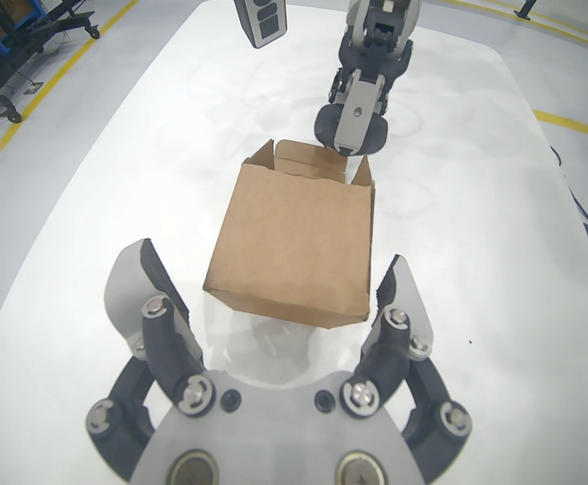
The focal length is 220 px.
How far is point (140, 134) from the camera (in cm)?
25.3
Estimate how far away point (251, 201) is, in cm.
11.9
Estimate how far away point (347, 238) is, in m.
0.117
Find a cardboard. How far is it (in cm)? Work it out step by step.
Pixel: (292, 253)
Edge pixels: (225, 217), (370, 247)
Size in pixels = √((370 − 225)² + (247 − 217)²) = 148 px
Actual size ≈ 7.9 cm
Distance from the camera = focal length × actual size ÷ size in pixels = 220 × 7.9 ÷ 148 = 11.7 cm
